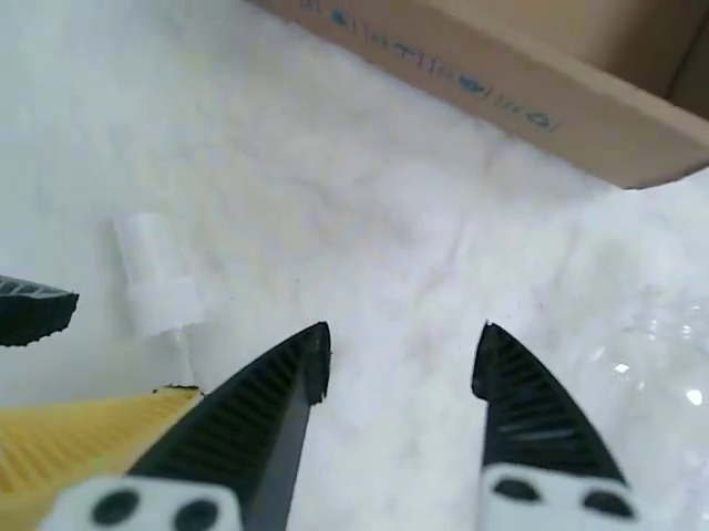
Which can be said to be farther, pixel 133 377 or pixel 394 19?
pixel 133 377

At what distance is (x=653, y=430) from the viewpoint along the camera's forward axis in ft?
0.582

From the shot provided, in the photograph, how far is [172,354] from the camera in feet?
0.579

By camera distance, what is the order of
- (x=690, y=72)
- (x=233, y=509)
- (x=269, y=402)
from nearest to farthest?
(x=233, y=509) < (x=269, y=402) < (x=690, y=72)

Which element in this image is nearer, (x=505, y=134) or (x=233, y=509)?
(x=233, y=509)

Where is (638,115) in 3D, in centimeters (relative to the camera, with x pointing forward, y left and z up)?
(11.7, -6.4, 3.5)

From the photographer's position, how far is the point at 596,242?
179 mm

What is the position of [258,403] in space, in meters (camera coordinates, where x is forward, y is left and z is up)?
(0.099, 0.021, -0.027)

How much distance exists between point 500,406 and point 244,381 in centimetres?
5.2

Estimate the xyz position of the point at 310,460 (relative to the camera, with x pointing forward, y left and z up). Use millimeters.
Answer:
(176, 19, -69)

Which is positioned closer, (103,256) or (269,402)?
(269,402)

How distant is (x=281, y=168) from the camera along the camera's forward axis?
0.178m

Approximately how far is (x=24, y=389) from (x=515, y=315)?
176 millimetres

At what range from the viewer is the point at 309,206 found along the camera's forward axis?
0.178 m

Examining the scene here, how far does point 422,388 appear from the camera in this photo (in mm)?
177

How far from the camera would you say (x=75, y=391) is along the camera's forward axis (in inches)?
6.93

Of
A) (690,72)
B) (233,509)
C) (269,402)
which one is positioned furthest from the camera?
(690,72)

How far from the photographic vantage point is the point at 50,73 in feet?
0.585

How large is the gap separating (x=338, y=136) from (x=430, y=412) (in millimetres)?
104

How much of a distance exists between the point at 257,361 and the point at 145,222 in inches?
3.66

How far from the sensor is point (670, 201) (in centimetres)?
18.0

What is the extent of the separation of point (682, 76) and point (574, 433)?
0.145 m

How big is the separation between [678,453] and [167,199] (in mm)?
202
